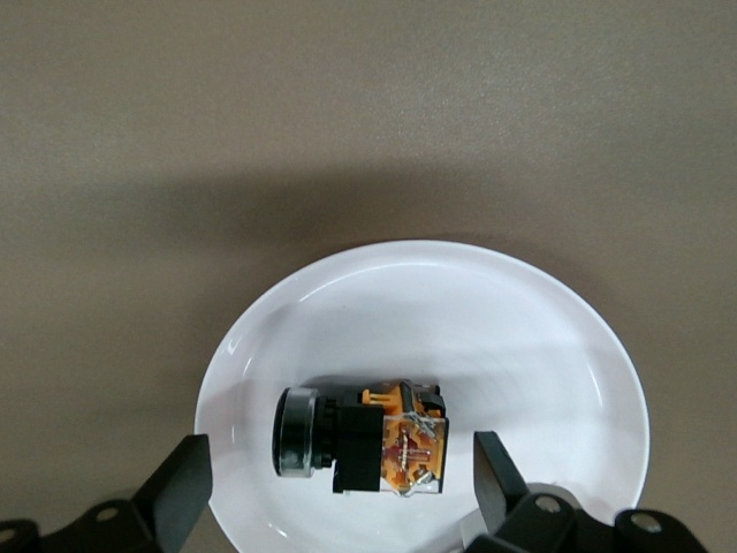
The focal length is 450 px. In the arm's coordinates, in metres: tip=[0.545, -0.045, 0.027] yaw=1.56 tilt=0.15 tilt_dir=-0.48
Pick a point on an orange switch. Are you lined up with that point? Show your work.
Orange switch: pixel (363, 444)
Spot straight below the gripper: (343, 430)
Gap right in the image ≈ 0.008 m
Gap up in the image ≈ -0.004 m
Image right, in the arm's axes = (cos(yaw), sin(yaw)) = (cos(1.56), sin(1.56)) = (0.011, 1.000)
Image up, in the arm's axes = (-sin(yaw), cos(yaw)) = (-1.000, 0.011)
Move = gap right · image right + gap up · image up = 0.008 · (0.011, 1.000) + (-0.004) · (-1.000, 0.011) = (0.004, 0.008) m
Goal = tip + move = (0.545, -0.045) + (0.004, 0.008) = (0.549, -0.037) m
Distance to move = √(0.004² + 0.008²) = 0.009 m
Lined up (within 0.02 m)? 0.009 < 0.02, so yes
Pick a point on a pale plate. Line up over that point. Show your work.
Pale plate: pixel (462, 310)
Spot straight below the gripper: (343, 430)
Gap right in the image ≈ 0.047 m
Gap up in the image ≈ 0.041 m
Image right, in the arm's axes = (cos(yaw), sin(yaw)) = (cos(1.56), sin(1.56)) = (0.011, 1.000)
Image up, in the arm's axes = (-sin(yaw), cos(yaw)) = (-1.000, 0.011)
Move = gap right · image right + gap up · image up = 0.047 · (0.011, 1.000) + 0.041 · (-1.000, 0.011) = (-0.040, 0.047) m
Goal = tip + move = (0.545, -0.045) + (-0.040, 0.047) = (0.505, 0.002) m
Distance to move = √((-0.040)² + 0.047²) = 0.062 m
Lined up to begin with (within 0.02 m)? 0.062 ≥ 0.02, so no
